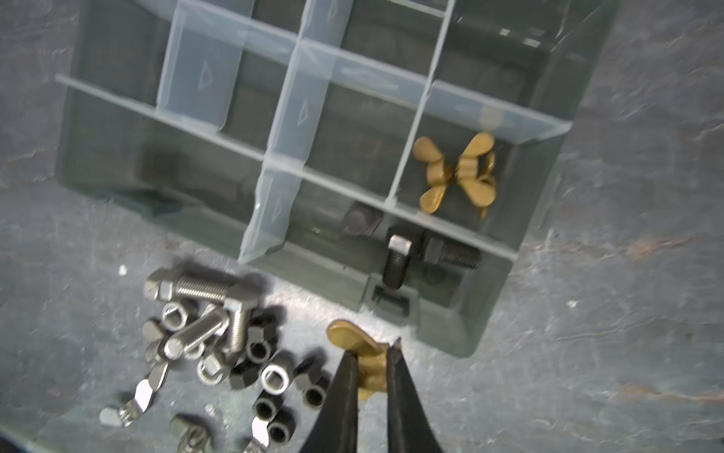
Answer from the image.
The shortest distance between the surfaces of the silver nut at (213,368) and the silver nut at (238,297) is 0.04 meters.
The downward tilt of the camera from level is 78°.
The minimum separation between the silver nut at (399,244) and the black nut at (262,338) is 0.11 meters.
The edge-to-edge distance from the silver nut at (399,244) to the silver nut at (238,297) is 0.11 meters.
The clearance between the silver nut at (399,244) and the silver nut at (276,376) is 0.13 meters.
